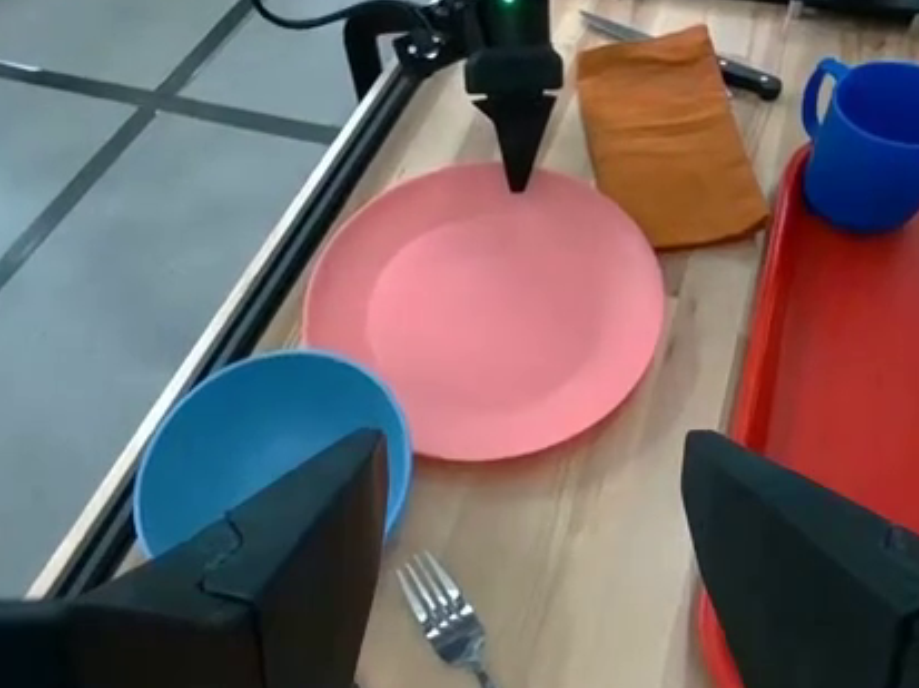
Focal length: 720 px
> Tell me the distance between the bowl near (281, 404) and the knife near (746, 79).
18.8 in
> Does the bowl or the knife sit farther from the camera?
The knife
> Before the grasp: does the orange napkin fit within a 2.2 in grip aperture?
No
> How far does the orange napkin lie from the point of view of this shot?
23.6 in
